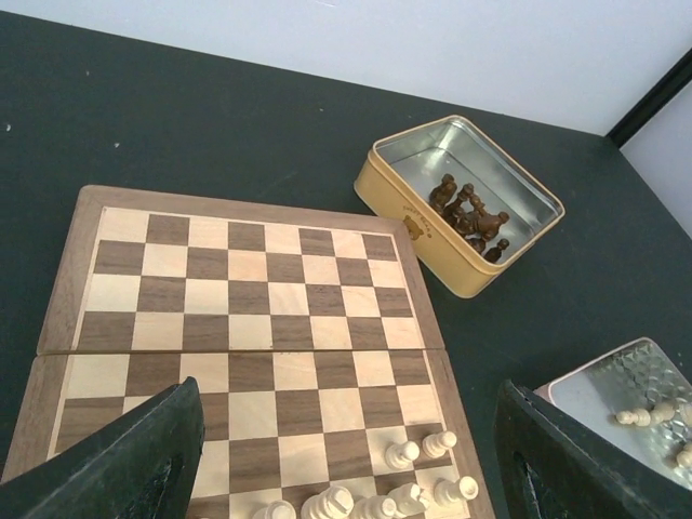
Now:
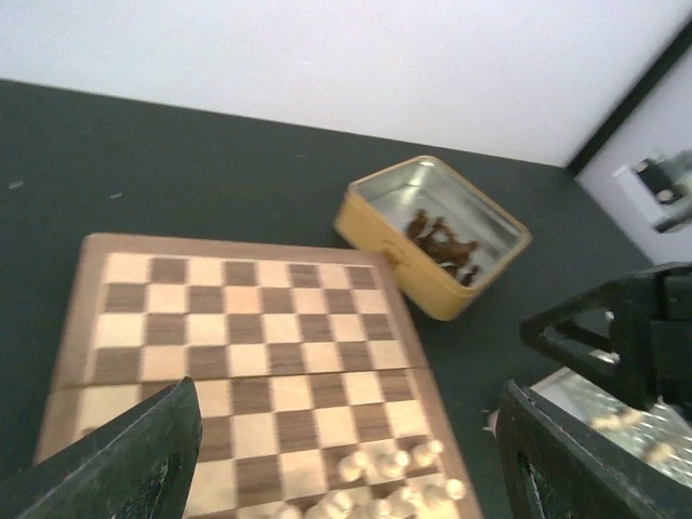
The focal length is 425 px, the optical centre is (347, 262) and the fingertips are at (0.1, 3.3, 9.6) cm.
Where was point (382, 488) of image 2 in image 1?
[388, 479]
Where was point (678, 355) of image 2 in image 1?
out of view
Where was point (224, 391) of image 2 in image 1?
[221, 366]
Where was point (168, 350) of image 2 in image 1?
[163, 318]
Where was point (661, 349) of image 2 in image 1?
out of view
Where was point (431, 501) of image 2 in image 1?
[441, 495]
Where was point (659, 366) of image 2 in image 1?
out of view
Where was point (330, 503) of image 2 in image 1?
[331, 500]
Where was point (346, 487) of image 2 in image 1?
[350, 476]
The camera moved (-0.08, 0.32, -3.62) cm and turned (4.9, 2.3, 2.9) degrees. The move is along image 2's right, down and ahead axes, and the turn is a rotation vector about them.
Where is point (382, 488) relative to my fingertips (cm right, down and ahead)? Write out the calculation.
Match in image 1: (388, 479)
Lens distortion: small
Corrected for the turn = (388, 479) rotated by (-4.9, -2.3, -2.9) degrees = (385, 524)
Shift in y = 524 - 488 = 36 px
Pixels from centre = 524 - 262 = 262 px
Depth = (focal length × move down - pixels from centre × move ahead) / shift = (425 × 0.32 - 262 × (-3.62)) / 36 = (136 - (-948.44)) / 36 = 1084.44 / 36 = 30.1 cm
Right of the camera ≈ 2.5 cm
Down from the camera ≈ 16.2 cm
Offset = (right, down, depth) - fingertips = (2.5, 16.2, 30.1) - (0.1, 3.3, 9.6) = (2.4, 12.9, 20.5) cm
Between the fingers? no
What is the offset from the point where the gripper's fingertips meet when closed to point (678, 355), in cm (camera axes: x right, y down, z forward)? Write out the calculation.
Match in image 1: out of view, so can't triangulate
Depth ≈ 19.5 cm
Right of the camera ≈ 15.4 cm
Down from the camera ≈ 4.3 cm
Offset = (right, down, depth) - fingertips = (15.4, 4.3, 19.5) - (0.1, 3.3, 9.6) = (15.3, 1.0, 9.9) cm
Between the fingers? no
